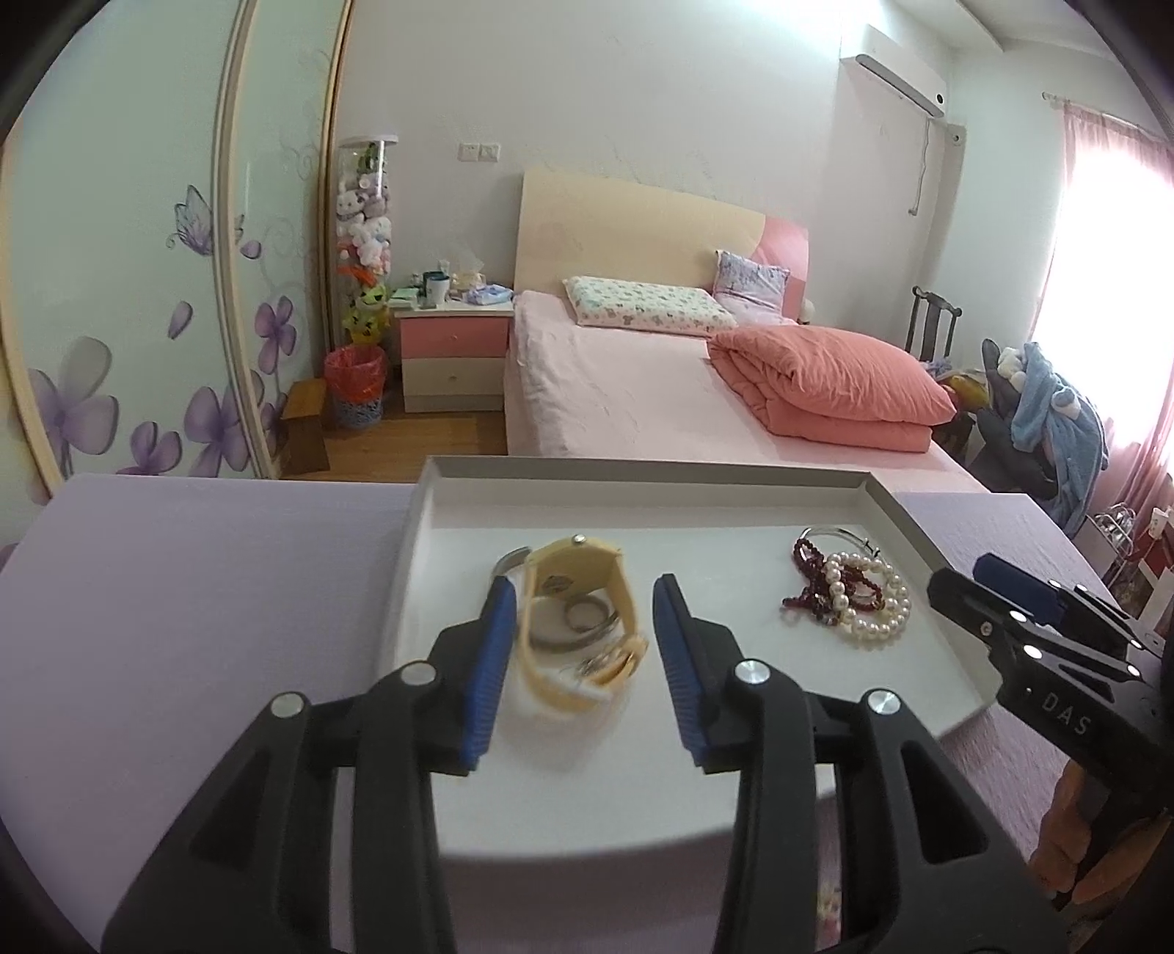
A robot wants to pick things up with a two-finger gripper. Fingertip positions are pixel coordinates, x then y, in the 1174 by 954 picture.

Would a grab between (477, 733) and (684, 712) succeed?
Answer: No

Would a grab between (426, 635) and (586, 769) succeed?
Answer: No

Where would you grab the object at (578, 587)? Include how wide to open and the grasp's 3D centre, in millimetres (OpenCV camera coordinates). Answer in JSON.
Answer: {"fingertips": [[494, 651], [650, 639]], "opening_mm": 70, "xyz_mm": [-4, 74, 188]}

